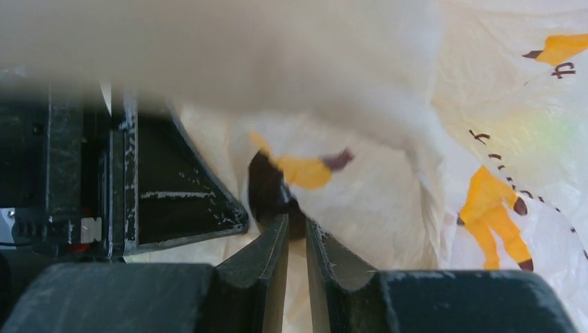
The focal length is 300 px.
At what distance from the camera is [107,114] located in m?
0.132

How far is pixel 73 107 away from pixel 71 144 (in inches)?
0.63

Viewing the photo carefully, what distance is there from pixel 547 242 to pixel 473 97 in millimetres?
93

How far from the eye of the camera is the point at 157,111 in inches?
5.81

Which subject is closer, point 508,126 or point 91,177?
point 91,177

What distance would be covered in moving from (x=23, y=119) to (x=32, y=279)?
0.494 feet

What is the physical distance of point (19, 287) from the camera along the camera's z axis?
0.647ft

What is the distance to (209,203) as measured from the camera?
16.5cm

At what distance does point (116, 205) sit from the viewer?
124mm

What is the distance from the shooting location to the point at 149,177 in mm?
140

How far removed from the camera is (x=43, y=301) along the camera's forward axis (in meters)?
0.031

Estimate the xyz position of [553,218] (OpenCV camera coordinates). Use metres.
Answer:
(0.139, 0.026, 0.163)

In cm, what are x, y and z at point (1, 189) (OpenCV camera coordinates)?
(-11.2, 0.7, 11.1)

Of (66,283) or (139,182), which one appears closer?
(66,283)

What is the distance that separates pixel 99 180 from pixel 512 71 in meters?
0.236

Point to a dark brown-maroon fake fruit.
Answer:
(267, 191)

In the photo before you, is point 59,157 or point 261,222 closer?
point 59,157

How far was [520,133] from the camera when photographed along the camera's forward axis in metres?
0.179
